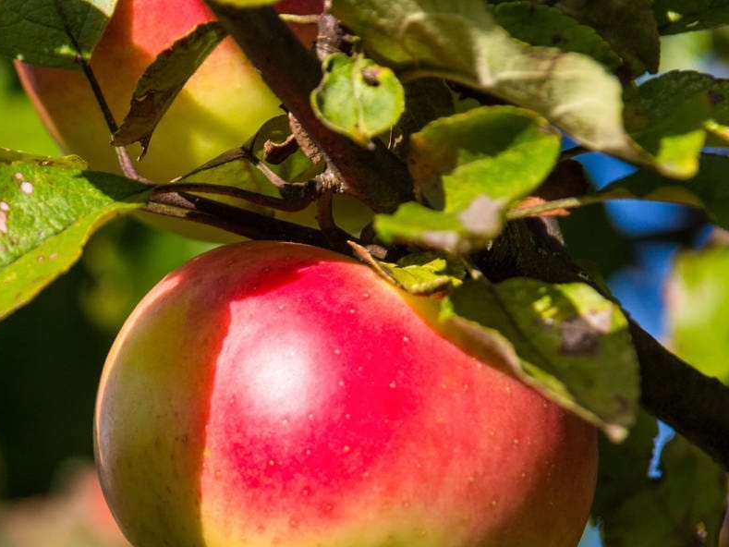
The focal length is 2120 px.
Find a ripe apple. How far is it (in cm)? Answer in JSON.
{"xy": [332, 450], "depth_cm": 31.7}
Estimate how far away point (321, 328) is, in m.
0.322
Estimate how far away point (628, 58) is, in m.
0.336
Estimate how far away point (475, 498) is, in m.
0.321
